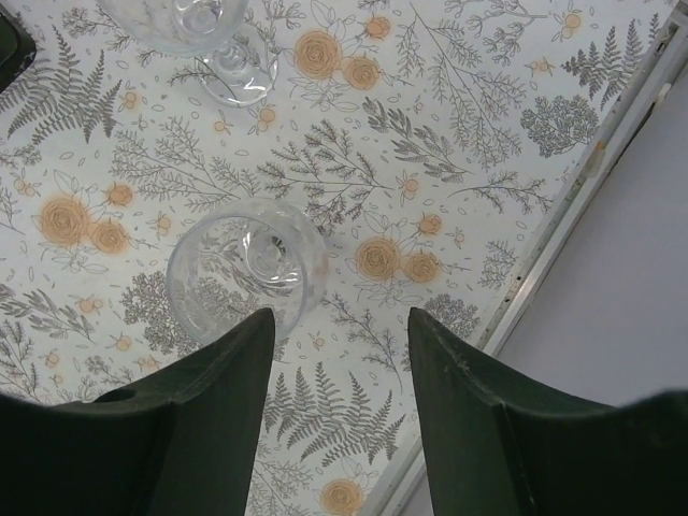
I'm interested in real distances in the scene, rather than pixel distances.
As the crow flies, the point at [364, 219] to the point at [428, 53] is 15.1 cm.
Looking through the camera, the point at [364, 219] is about 37.5 cm away.
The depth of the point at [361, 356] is 39.2 cm.
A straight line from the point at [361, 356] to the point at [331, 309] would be 5.3 cm long.
